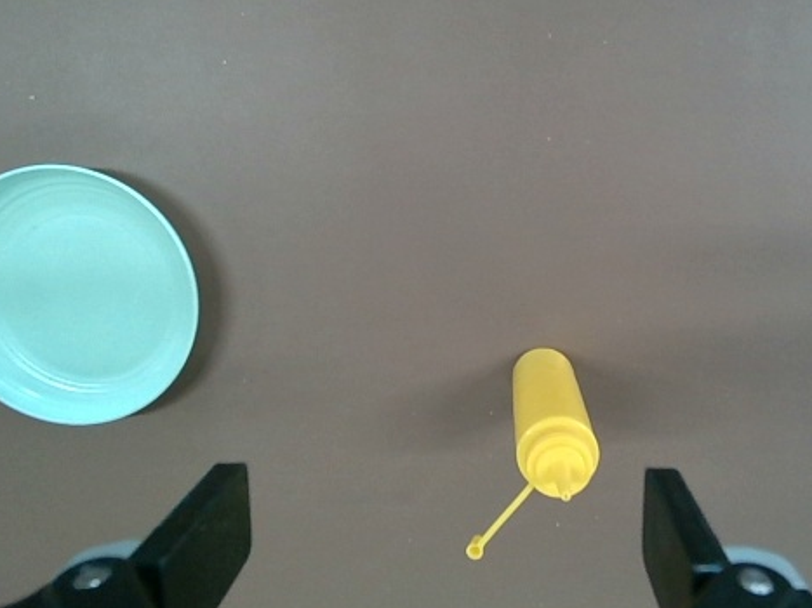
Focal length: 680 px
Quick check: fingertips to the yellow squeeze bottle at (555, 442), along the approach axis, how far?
Around 21.0 centimeters to go.
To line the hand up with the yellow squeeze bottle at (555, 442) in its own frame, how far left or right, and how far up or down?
It's 4.6 centimeters to the right and 8.2 centimeters down in the gripper's frame.
